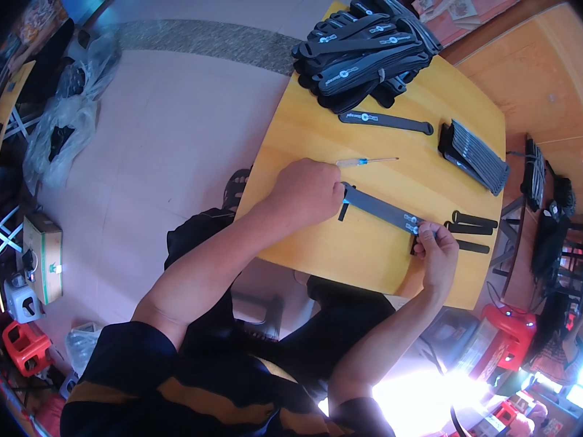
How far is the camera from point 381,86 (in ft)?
1.07

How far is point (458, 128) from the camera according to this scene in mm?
321

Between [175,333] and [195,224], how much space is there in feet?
0.64

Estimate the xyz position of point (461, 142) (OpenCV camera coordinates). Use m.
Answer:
(0.322, -0.147, 0.320)

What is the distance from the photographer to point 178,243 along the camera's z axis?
33.3 cm

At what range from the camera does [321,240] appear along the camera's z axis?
0.35 meters

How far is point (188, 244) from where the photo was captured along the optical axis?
333mm

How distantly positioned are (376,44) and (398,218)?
296 millimetres

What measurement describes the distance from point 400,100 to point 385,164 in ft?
0.49

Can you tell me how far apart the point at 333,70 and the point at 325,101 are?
0.190 ft

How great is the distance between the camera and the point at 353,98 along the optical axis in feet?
1.04

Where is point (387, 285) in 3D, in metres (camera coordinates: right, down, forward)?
(0.173, 0.122, 0.367)

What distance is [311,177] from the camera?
0.27m

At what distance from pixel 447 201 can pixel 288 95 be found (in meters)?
0.36

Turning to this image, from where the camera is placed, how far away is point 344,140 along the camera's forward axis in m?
0.35

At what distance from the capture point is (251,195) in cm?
33.8

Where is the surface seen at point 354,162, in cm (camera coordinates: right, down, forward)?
(10.2, -9.2, 34.9)

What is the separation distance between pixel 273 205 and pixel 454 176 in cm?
38.1
